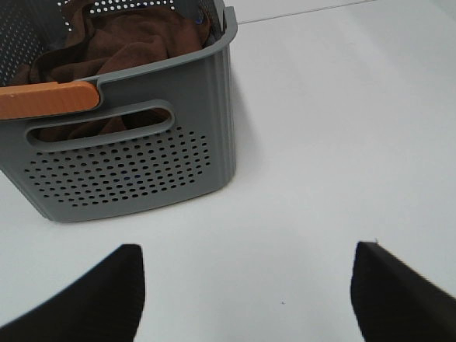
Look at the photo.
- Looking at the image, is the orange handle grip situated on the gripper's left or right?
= left
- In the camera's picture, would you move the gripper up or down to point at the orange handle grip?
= up
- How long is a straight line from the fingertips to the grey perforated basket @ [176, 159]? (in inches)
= 11.0
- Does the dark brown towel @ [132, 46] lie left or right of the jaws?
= left
